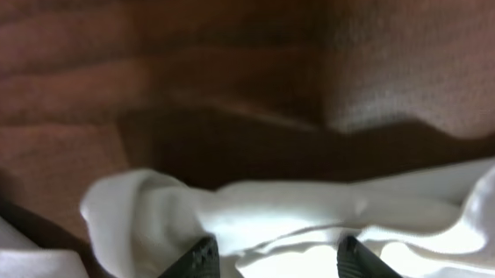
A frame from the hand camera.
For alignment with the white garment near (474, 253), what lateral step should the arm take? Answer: About 6.9 centimeters right.
